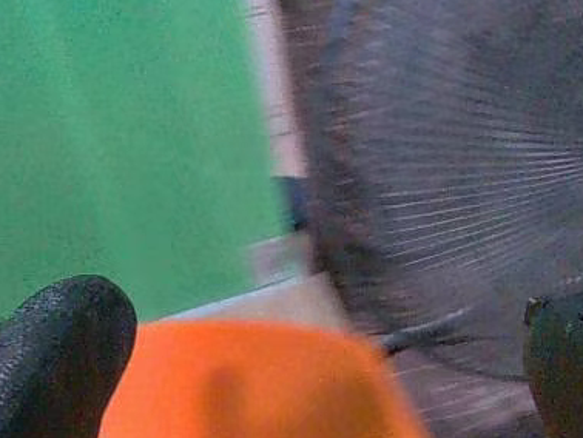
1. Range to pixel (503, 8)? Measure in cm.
34.5 cm
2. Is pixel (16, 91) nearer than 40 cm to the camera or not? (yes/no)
yes
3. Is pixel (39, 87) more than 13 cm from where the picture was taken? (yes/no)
yes
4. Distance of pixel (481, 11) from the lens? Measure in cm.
34.5 cm
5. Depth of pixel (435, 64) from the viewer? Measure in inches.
14.2 in
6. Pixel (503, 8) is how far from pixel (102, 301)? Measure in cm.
31.7 cm
